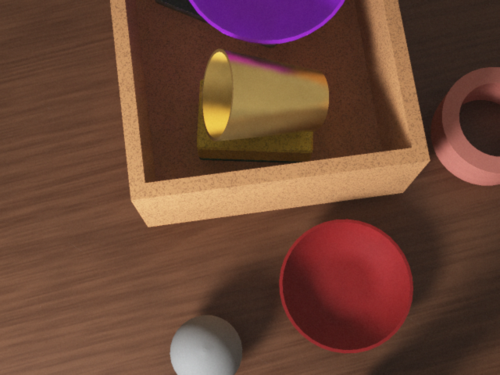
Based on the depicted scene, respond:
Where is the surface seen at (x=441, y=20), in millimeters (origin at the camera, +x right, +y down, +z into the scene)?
(205, -179, 836)

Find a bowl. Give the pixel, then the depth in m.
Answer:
(346, 286), 0.763 m

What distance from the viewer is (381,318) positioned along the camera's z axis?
748 mm

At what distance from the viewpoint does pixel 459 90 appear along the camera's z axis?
2.512ft

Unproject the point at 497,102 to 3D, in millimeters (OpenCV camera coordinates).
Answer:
(258, -89, 812)

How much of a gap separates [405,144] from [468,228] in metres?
0.142

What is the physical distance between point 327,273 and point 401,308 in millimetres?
79

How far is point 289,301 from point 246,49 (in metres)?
0.270

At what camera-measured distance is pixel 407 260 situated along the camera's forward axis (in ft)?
2.537

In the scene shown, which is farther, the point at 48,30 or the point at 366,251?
the point at 48,30

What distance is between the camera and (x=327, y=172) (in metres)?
0.670

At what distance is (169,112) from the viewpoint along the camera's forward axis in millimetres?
806

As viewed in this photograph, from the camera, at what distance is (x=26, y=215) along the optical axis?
78.2 cm

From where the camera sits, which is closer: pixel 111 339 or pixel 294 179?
pixel 294 179

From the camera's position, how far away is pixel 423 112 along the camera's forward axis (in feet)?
2.659

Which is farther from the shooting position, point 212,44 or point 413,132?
point 212,44

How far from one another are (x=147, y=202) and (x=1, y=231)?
189 millimetres

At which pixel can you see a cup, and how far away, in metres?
(260, 97), 0.676 metres

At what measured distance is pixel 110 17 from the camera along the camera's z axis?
0.835 m
